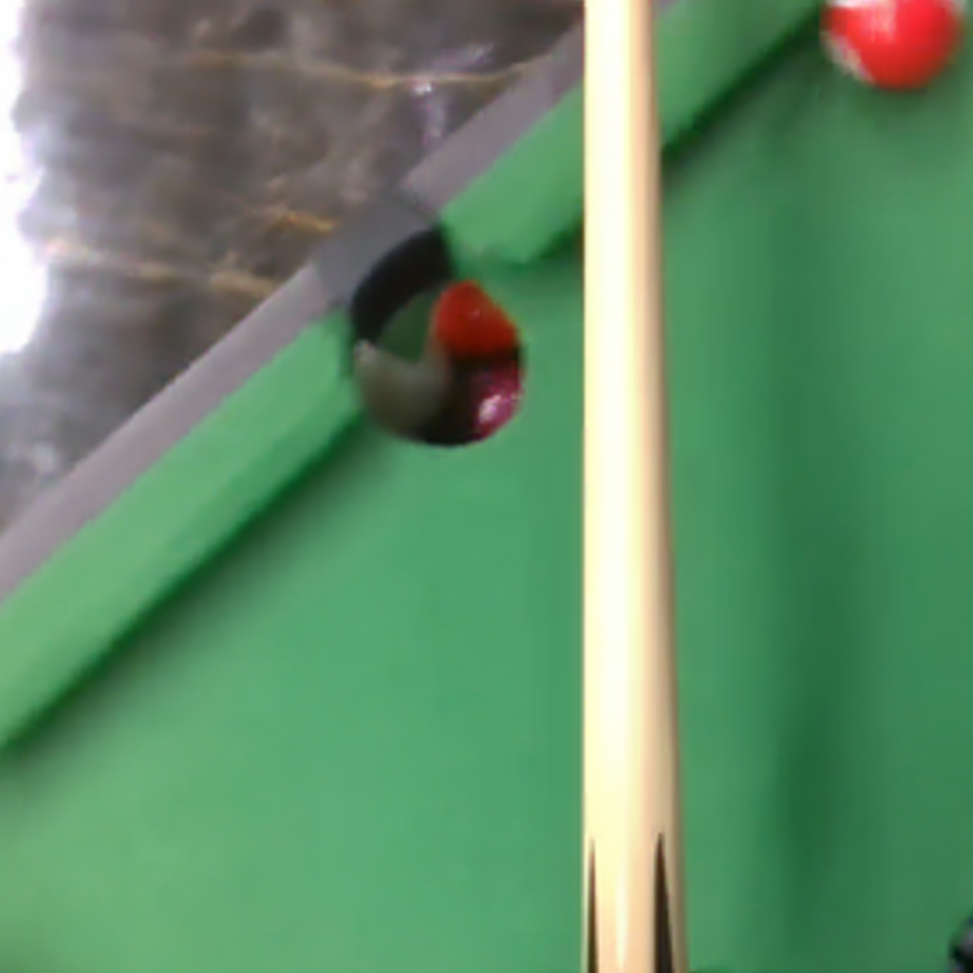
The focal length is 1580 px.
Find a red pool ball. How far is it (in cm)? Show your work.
Location: (880, 26)
Edges: (824, 21), (960, 21)
Span in pixels = 960 - 824 = 136 px
Physical span ≈ 2.7 cm
Depth = focal length * physical span / span in pixels = 1580 * 2.7 / 136 = 31.4 cm
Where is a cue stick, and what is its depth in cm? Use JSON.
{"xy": [631, 796], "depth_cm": 17.1}
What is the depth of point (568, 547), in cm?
31.7
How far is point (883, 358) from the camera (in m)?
0.324
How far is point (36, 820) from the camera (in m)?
0.306
